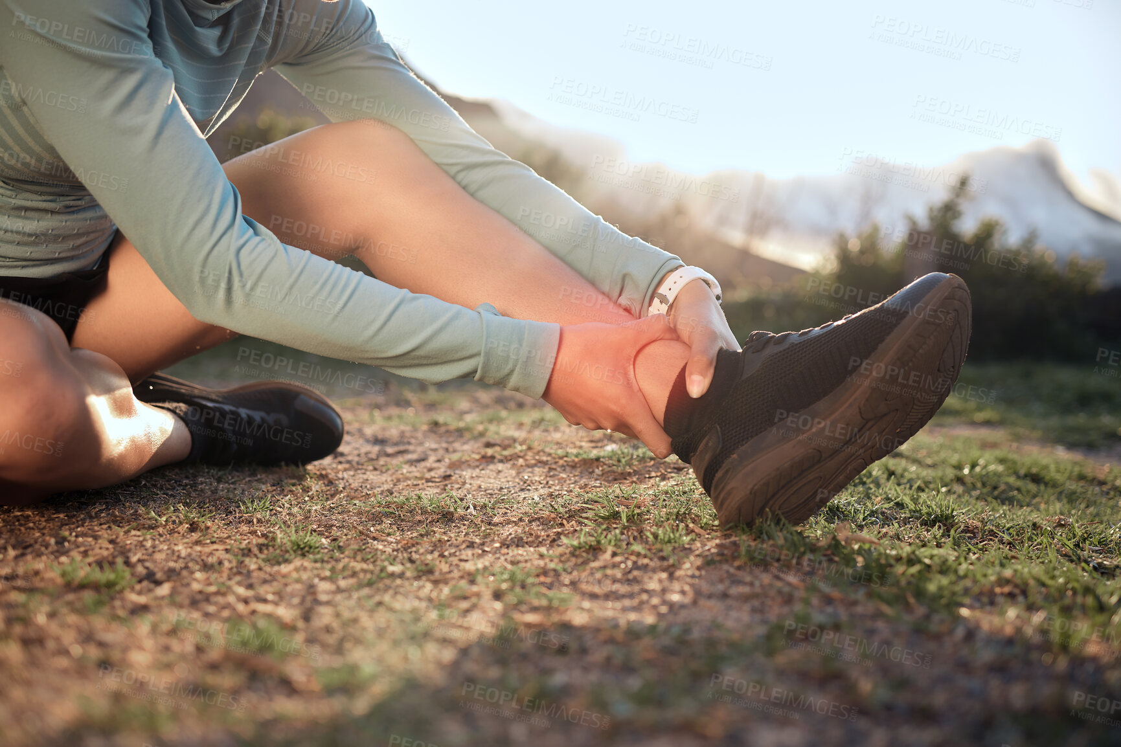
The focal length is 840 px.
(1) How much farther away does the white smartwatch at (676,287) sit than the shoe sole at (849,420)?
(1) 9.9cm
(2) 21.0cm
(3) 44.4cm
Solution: (1)
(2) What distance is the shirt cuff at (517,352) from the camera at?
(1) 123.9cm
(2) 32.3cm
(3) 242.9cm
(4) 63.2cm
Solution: (4)
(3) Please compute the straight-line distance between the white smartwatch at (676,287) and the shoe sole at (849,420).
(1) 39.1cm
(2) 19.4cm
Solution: (2)
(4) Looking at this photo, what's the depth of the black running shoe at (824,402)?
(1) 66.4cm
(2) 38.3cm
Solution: (1)
